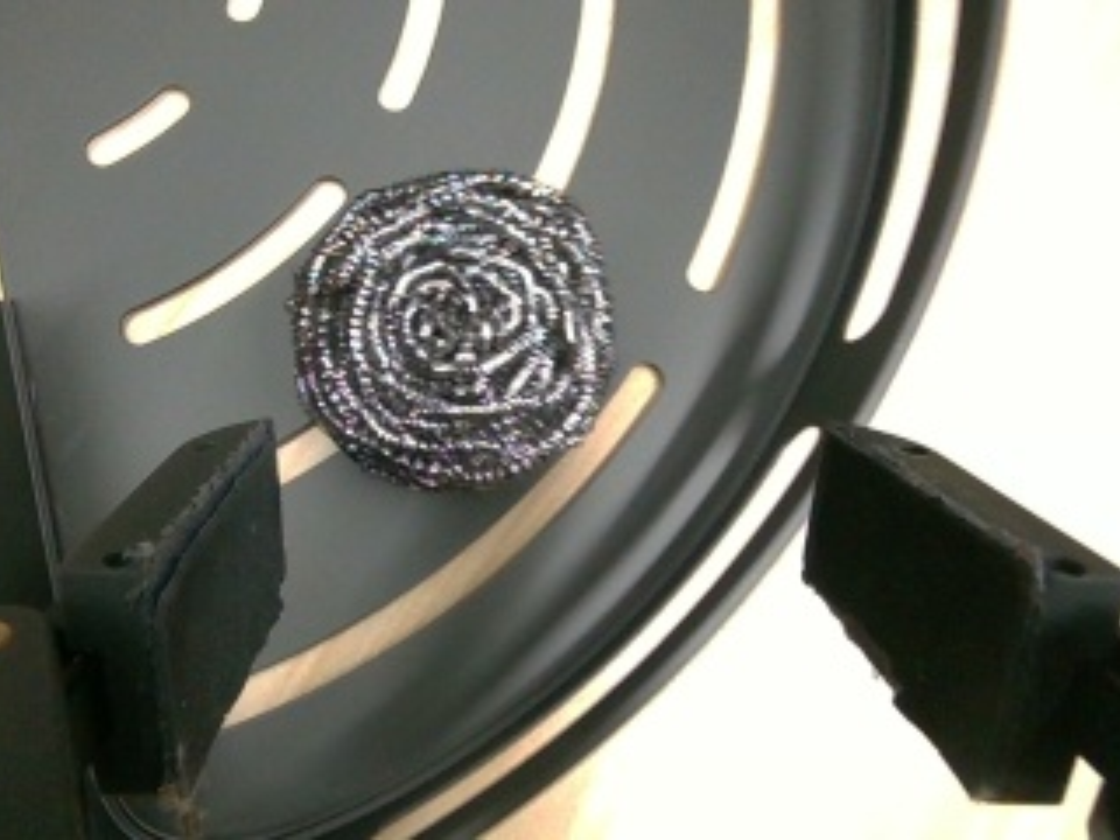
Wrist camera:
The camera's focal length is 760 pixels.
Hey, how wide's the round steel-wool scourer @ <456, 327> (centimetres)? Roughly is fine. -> around 5 centimetres
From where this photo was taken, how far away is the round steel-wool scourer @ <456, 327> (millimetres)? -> around 125 millimetres
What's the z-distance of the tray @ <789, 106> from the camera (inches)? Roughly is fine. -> around 7 inches
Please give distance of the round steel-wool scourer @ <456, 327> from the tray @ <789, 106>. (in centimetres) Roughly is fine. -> around 11 centimetres
